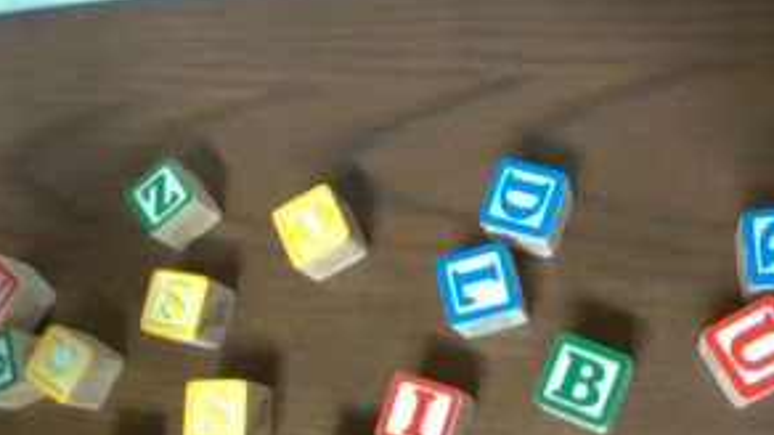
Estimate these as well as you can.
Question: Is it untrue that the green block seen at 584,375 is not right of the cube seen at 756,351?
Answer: no

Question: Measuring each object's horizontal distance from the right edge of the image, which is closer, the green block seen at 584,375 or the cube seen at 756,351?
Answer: the cube

